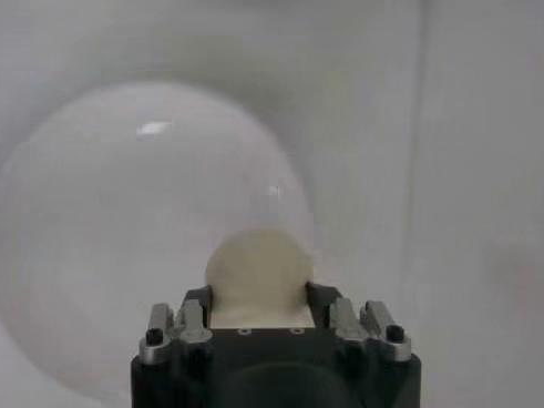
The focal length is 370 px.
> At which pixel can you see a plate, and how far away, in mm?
(111, 234), 347 millimetres
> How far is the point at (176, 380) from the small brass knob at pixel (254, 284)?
small brass knob not visible
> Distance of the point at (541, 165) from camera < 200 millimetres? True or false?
false
